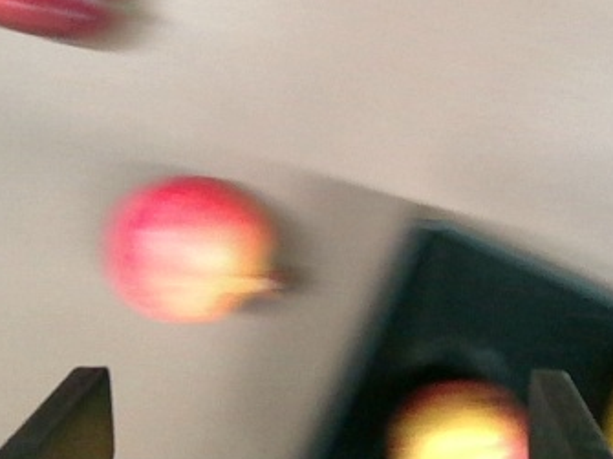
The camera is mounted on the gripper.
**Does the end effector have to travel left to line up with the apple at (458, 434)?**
no

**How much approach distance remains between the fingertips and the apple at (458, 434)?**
191 mm forward.

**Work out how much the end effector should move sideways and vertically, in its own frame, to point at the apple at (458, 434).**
58 mm right, 107 mm down.

